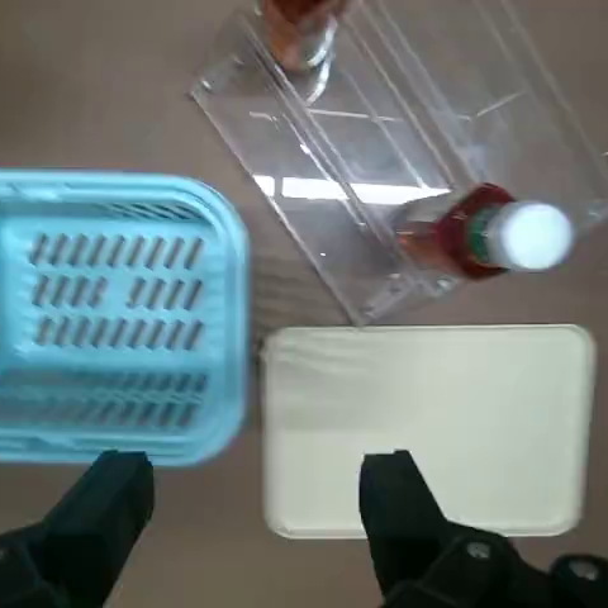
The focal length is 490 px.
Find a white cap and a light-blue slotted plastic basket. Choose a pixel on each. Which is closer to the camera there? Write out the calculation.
White cap: at (531, 234), depth: about 27.0 cm
Light-blue slotted plastic basket: at (63, 319), depth: about 56.2 cm
Comparison: 27.0 < 56.2
Answer: white cap
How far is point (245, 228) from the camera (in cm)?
54.6
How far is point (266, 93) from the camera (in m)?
0.522
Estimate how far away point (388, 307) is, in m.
0.558
